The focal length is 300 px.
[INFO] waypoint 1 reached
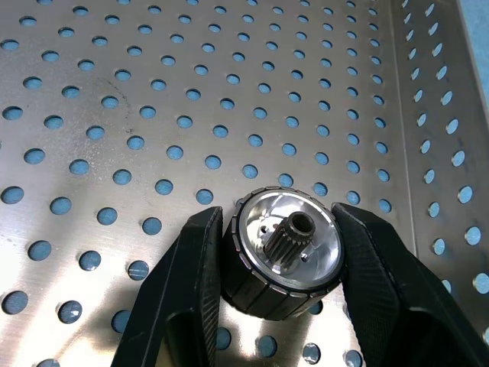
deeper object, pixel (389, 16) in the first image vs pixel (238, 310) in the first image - pixel (389, 16) in the first image
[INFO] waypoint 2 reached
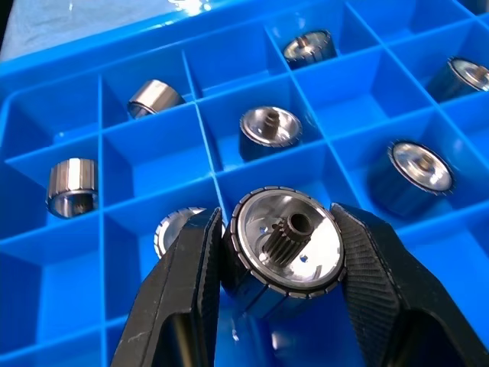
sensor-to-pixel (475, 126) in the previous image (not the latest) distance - 12.4 cm
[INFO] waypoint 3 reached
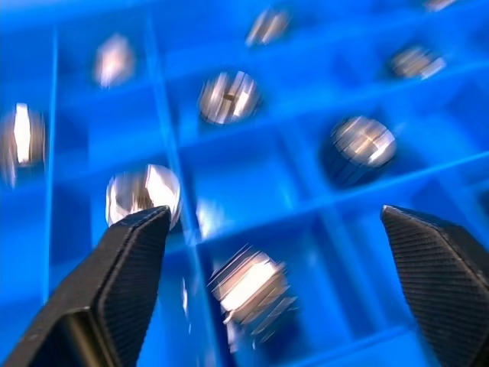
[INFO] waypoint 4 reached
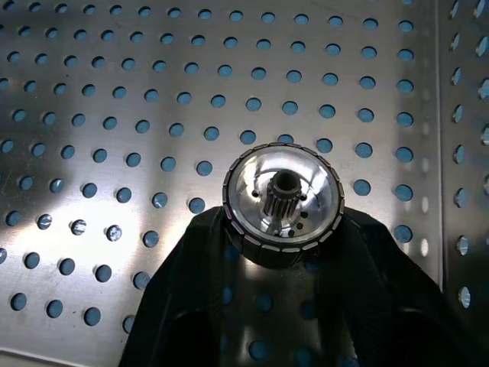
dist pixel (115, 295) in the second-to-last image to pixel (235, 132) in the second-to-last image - 9.1 cm
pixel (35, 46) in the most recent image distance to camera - 14.4 cm
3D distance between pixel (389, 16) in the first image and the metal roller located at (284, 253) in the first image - 19.8 cm
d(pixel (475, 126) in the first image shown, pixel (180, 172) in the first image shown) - 12.4 cm
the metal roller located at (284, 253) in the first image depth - 8.3 cm
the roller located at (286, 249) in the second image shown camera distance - 8.2 cm
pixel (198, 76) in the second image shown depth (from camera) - 19.1 cm
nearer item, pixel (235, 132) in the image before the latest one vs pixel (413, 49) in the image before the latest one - pixel (235, 132) in the image before the latest one
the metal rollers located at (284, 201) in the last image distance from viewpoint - 8.2 cm
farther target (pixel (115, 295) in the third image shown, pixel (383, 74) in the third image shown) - pixel (383, 74) in the third image shown
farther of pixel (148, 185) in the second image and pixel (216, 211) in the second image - pixel (148, 185) in the second image
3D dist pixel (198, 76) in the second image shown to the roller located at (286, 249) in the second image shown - 14.4 cm
